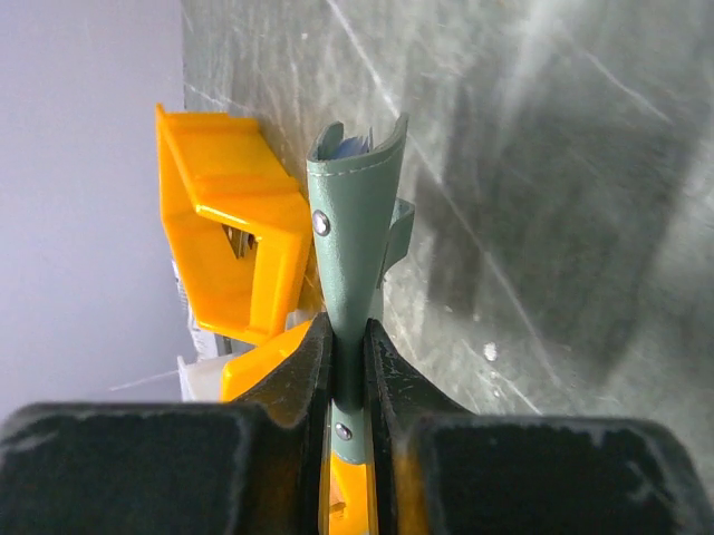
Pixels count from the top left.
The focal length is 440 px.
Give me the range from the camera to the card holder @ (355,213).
approx. 10.8 centimetres
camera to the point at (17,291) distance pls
approx. 64.2 centimetres
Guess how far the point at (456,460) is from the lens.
approx. 3.4 centimetres
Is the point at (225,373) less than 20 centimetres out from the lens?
no
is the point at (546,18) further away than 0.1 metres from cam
yes
